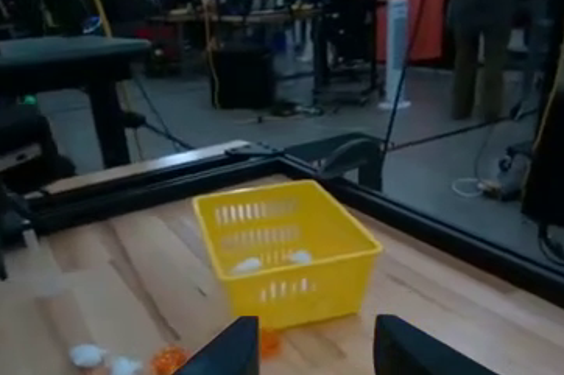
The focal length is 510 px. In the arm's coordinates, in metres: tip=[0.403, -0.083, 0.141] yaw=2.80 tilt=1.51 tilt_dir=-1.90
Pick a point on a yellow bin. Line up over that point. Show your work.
Yellow bin: pixel (285, 248)
Spot straight below the gripper: below the picture
Gap right in the picture ≈ -0.005 m
Gap up in the picture ≈ 0.331 m
Picture right, in the arm's axes = (cos(yaw), sin(yaw)) = (cos(2.80), sin(2.80)) = (-0.942, 0.335)
Picture up, in the arm's axes = (-sin(yaw), cos(yaw)) = (-0.335, -0.942)
Move = gap right · picture right + gap up · picture up = -0.005 · (-0.942, 0.335) + 0.331 · (-0.335, -0.942) = (-0.106, -0.313) m
Goal = tip + move = (0.403, -0.083) + (-0.106, -0.313) = (0.297, -0.396) m
Distance to move = √((-0.106)² + (-0.313)²) = 0.330 m
Lined up before the move (within 0.02 m)? 0.330 ≥ 0.02, so no
